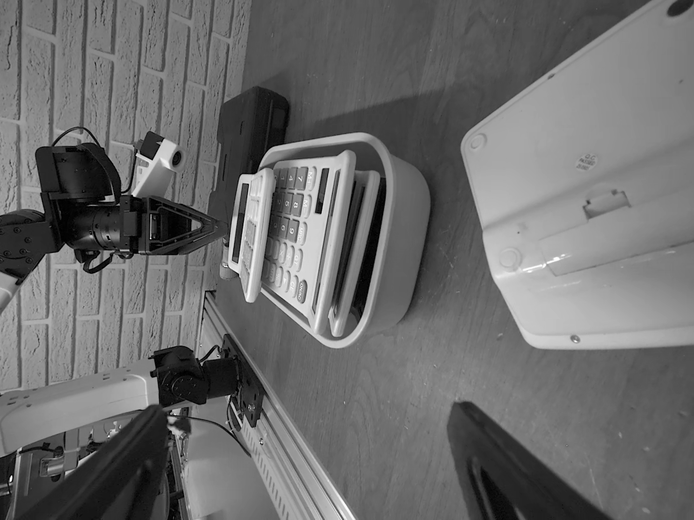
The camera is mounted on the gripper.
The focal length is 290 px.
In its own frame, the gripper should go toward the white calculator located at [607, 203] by 0.145 m to the right and 0.045 m up.
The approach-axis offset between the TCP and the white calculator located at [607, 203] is 0.078 m.
